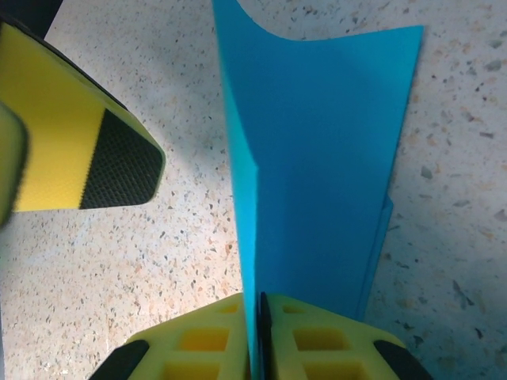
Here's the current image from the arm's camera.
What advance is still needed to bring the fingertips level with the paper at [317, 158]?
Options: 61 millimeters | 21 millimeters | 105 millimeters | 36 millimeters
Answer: 36 millimeters
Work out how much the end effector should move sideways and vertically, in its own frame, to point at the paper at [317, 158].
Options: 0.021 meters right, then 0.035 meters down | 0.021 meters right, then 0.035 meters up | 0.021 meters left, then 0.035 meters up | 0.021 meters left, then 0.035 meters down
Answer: 0.021 meters right, then 0.035 meters up
